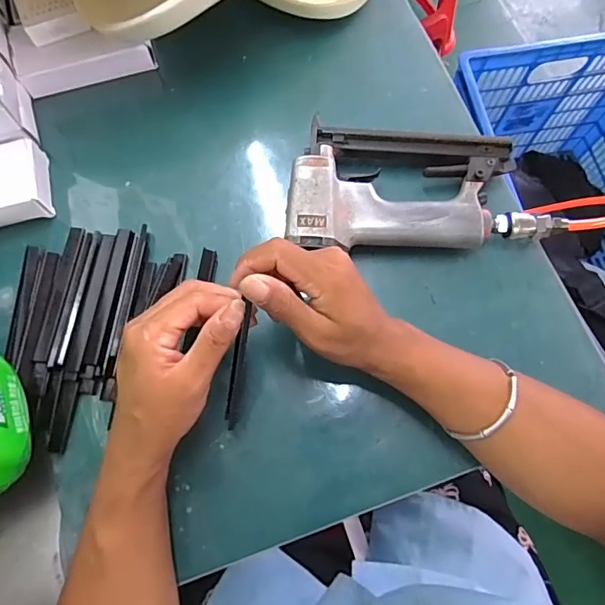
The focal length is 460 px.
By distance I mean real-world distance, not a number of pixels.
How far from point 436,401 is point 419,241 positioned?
0.13 meters

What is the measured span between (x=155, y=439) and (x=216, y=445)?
79mm

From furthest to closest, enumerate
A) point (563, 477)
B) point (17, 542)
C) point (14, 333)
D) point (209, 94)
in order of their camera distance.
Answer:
point (209, 94)
point (14, 333)
point (17, 542)
point (563, 477)

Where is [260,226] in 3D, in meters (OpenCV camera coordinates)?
(-0.035, -0.066, 0.397)

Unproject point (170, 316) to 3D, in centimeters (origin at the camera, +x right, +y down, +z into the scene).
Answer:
(-8.0, 0.7, 28.5)

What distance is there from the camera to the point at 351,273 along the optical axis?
11.27 inches

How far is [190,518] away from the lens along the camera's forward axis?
0.34 m

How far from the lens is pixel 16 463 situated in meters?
0.30

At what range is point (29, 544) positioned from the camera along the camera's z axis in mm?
339

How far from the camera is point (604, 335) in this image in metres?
1.10

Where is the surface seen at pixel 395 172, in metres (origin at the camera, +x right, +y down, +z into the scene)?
(0.084, -0.118, 0.409)

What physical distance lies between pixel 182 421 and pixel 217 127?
10.88 inches

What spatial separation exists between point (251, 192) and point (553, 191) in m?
1.10

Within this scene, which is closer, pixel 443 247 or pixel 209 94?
pixel 443 247

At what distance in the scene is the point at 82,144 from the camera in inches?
16.98

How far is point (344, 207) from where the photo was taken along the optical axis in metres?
0.37

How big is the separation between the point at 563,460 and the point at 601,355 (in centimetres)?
12.1

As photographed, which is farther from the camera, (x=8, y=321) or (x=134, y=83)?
(x=134, y=83)

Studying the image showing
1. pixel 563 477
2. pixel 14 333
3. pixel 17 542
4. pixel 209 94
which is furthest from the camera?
pixel 209 94

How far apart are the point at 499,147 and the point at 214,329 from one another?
295 mm

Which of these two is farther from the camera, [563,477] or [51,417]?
[51,417]

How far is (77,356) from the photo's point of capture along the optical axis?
14.36 inches

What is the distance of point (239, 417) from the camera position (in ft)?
1.19
